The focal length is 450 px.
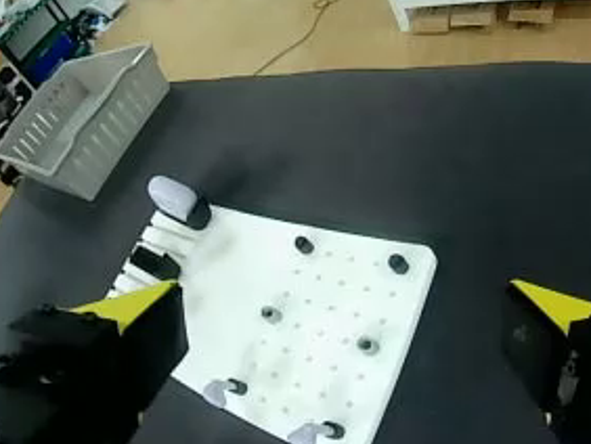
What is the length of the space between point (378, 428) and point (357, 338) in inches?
2.50

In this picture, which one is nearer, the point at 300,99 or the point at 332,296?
the point at 332,296

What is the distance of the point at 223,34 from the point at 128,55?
1996 millimetres

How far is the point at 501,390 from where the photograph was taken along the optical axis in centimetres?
22.8

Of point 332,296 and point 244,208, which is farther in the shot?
point 244,208

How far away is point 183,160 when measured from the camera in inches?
20.07

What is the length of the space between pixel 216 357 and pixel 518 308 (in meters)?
0.28

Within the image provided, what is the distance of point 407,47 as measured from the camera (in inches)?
63.51

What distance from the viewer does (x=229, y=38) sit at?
236.9 centimetres

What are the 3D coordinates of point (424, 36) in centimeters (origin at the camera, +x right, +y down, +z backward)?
(50.8, -73.4, -160.1)

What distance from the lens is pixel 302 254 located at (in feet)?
1.14

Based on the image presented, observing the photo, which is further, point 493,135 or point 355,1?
point 355,1

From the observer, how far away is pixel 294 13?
2.19 m

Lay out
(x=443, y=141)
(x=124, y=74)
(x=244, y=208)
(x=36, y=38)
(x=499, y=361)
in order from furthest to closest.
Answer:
(x=36, y=38)
(x=124, y=74)
(x=244, y=208)
(x=443, y=141)
(x=499, y=361)

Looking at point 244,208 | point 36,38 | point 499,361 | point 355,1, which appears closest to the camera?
point 499,361

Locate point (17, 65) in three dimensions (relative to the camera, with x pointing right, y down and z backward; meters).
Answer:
(-2.435, -1.167, -3.089)

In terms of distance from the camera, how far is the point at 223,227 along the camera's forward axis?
1.329 feet

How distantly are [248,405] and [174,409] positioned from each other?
2.98 inches

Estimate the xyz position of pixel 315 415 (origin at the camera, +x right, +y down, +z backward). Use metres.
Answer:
(0.009, 0.128, -0.270)

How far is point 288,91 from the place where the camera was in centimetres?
48.9

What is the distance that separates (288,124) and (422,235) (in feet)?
0.68

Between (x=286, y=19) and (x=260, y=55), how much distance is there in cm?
29.1

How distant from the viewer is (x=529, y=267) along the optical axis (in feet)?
0.84
